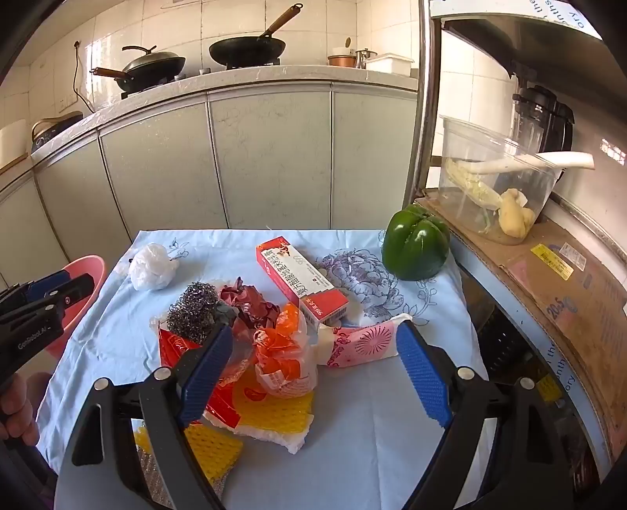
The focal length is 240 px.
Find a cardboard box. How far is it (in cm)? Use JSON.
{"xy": [299, 280], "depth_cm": 26.5}
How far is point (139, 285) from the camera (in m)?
0.255
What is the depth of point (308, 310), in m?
0.238
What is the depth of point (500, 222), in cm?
31.2
